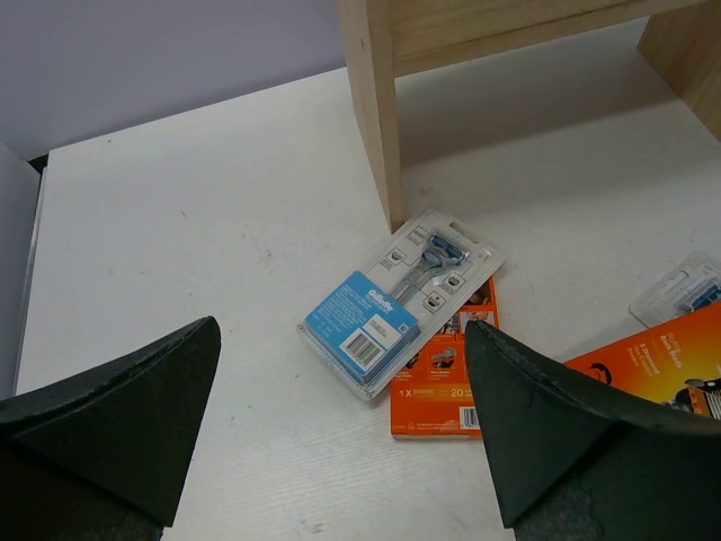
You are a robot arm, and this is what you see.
Taken left-right from the claw, the orange box @ 432,399 is located 6.6 centimetres right.
Counting only the direction the gripper points, the orange box @ 432,399 is ahead of the jaw tips by 7.5 centimetres.
